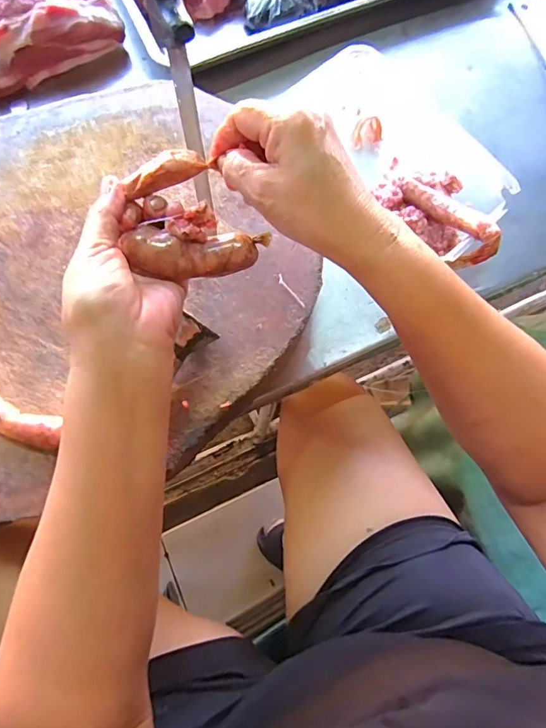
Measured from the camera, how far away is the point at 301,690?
0.39 m

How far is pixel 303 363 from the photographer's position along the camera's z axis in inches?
19.99

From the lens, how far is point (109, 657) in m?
0.28

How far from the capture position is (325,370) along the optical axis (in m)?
0.51

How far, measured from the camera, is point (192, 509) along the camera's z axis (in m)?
1.10

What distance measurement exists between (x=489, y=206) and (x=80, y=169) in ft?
1.44

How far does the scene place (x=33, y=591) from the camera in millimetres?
278

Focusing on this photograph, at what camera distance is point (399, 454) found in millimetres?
556

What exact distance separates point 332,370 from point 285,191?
0.28 m

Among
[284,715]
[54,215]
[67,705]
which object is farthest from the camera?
[54,215]

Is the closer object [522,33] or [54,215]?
[54,215]

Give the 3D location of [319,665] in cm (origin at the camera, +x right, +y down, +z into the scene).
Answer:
(3.6, 23.8, 41.6)

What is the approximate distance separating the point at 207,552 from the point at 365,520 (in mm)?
631

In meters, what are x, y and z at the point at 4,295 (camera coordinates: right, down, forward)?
(-0.237, -0.061, 0.400)

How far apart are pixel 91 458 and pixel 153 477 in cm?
4.1

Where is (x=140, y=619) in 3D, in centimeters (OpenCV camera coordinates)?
(-8.0, 15.0, 30.1)

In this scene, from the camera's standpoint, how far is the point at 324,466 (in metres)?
0.55

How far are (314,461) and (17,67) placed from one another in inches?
23.61

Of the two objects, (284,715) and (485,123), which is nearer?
(284,715)

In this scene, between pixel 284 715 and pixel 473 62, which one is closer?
pixel 284 715

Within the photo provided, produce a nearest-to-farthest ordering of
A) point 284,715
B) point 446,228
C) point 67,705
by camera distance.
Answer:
point 67,705 < point 284,715 < point 446,228

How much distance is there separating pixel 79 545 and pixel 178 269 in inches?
6.77

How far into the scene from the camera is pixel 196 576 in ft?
3.40
